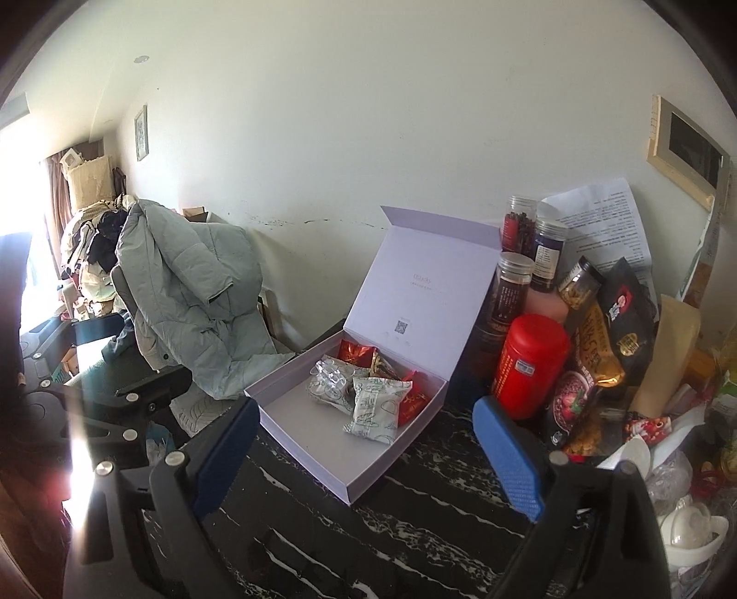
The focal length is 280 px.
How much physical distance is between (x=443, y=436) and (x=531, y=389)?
0.151m

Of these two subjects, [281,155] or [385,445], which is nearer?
[385,445]

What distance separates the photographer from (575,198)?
0.367 meters

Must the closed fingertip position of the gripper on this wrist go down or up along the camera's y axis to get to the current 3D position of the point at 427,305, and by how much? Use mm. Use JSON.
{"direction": "up", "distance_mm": 59}

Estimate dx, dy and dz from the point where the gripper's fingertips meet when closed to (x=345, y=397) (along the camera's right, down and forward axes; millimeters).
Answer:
(-33, 83, 293)

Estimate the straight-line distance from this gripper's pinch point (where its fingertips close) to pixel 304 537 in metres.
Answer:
0.272

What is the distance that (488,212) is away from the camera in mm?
492

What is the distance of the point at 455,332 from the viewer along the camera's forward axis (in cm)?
42.0

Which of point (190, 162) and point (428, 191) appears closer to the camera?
point (428, 191)

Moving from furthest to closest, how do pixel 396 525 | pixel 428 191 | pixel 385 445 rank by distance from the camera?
pixel 428 191 > pixel 385 445 > pixel 396 525

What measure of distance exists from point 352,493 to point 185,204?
145.7 cm

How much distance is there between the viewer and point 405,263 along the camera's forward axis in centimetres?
49.6

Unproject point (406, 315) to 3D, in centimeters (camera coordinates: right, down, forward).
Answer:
(6.7, -0.6, 47.0)

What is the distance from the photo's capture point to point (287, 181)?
2.408ft

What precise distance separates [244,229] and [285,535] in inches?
38.14

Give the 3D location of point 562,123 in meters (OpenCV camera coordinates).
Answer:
(0.346, -0.347, 0.318)

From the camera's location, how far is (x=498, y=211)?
479mm

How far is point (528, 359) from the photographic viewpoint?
13.52 inches

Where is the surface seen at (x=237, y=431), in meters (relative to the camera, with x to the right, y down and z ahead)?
(-0.046, 0.040, 0.088)

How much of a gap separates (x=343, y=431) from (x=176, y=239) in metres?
0.757

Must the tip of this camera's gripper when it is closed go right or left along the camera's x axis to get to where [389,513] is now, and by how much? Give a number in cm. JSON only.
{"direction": "right", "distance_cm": 2.8}

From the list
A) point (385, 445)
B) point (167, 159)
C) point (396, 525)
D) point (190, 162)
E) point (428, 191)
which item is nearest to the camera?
point (396, 525)

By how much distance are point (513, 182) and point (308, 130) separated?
523 mm

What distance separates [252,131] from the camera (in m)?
0.709

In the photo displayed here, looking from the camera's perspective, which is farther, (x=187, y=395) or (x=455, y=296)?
(x=187, y=395)

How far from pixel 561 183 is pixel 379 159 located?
388mm

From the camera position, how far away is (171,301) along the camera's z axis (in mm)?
685
